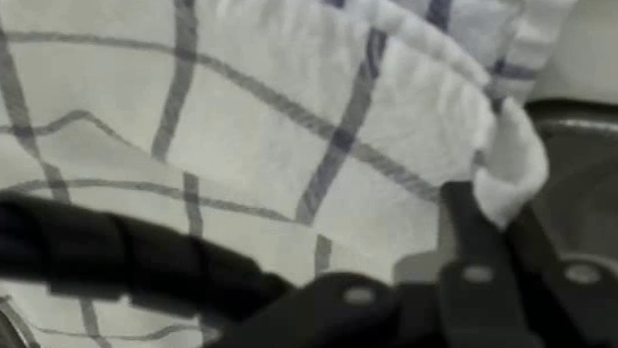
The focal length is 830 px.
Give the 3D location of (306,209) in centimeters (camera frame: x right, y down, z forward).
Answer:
(-0.1, 0.8, 18.3)

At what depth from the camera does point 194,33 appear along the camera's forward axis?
0.166 meters

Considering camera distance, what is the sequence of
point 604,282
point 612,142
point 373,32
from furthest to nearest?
point 612,142
point 373,32
point 604,282

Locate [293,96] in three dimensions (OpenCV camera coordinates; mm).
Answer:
(-3, -16, 167)

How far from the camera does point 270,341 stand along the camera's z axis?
0.106m

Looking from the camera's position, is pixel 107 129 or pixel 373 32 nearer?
pixel 373 32

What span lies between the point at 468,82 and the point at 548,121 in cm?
4.7

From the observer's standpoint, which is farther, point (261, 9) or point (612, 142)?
point (612, 142)

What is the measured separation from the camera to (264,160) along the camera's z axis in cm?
18.0

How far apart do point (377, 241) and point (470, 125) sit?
0.038 metres

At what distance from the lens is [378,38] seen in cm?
15.4

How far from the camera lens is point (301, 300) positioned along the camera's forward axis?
0.380ft

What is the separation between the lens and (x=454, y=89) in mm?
153

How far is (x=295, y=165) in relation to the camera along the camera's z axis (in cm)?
17.7

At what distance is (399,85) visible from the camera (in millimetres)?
157
